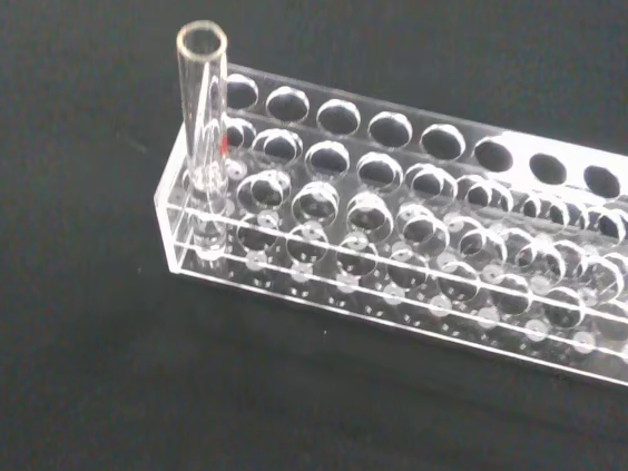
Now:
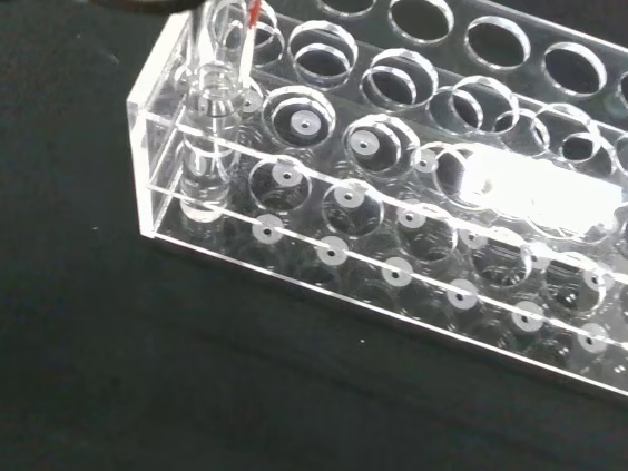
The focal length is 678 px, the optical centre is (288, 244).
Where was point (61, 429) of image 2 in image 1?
[128, 404]
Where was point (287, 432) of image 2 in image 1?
[276, 398]
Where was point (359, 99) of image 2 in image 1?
[304, 173]
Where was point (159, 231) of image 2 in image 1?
[182, 267]
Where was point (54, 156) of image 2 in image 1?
[107, 222]
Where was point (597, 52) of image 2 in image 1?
[458, 131]
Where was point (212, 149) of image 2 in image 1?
[210, 216]
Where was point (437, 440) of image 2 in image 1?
[378, 397]
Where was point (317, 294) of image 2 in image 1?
[293, 303]
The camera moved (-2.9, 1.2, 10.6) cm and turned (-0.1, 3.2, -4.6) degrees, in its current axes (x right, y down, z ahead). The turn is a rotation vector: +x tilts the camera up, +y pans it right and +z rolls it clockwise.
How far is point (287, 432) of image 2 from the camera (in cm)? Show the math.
In image 1: (276, 398)
Lens distortion: small
Corrected for the turn = (276, 398) rotated by (0.1, -3.2, 4.6) degrees = (226, 394)
Shift in x = 226 - 287 = -61 px
Pixels from centre = 226 - 288 = -62 px
Depth = (focal length × move right - pixels from centre × move ahead) / shift = (678 × (-2.9) - (-62) × 10.6) / (-61) = (-1966.2 - (-657.2)) / (-61) = -1309 / (-61) = 21.5 cm
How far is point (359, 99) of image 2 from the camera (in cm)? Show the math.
In image 1: (304, 173)
Lens distortion: small
Corrected for the turn = (304, 173) rotated by (0.1, -3.2, 4.6) degrees = (272, 172)
Shift in x = 272 - 359 = -87 px
Pixels from centre = 272 - 288 = -16 px
Depth = (focal length × move right - pixels from centre × move ahead) / shift = (678 × (-2.9) - (-16) × 10.6) / (-87) = (-1966.2 - (-169.6)) / (-87) = -1796.6 / (-87) = 20.7 cm
